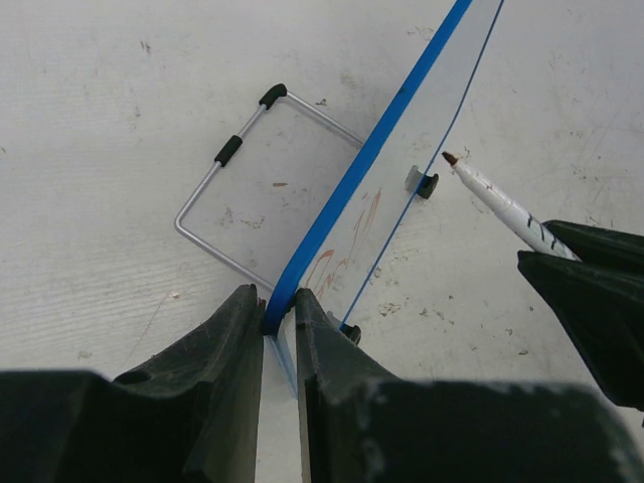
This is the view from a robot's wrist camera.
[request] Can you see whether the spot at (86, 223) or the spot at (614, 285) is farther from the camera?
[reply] the spot at (86, 223)
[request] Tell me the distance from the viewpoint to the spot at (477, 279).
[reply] 41.9 centimeters
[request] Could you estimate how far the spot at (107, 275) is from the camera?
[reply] 29.4 centimeters
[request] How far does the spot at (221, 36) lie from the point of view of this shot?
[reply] 37.2 centimeters
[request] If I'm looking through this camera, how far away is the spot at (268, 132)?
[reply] 36.9 centimeters
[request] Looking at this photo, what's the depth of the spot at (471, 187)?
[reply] 18.7 centimeters
